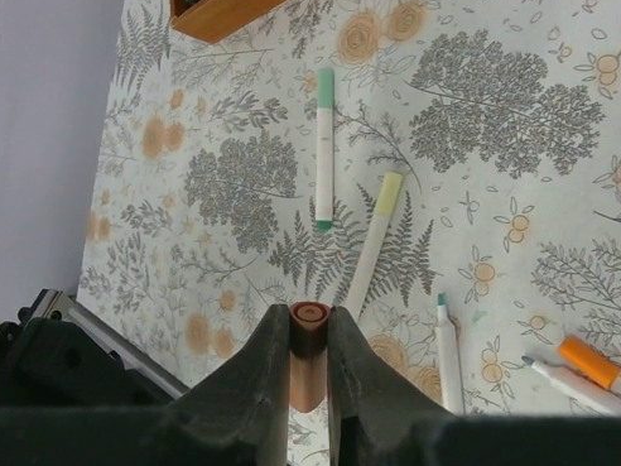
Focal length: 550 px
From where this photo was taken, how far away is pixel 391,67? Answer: 39.0 centimeters.
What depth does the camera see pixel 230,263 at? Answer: 49.7 centimeters.
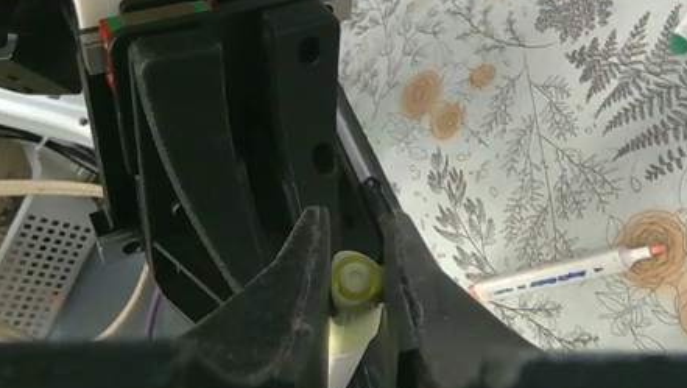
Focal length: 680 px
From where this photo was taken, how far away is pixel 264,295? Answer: 9.6 centimeters.
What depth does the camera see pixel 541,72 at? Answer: 41.8 centimeters.
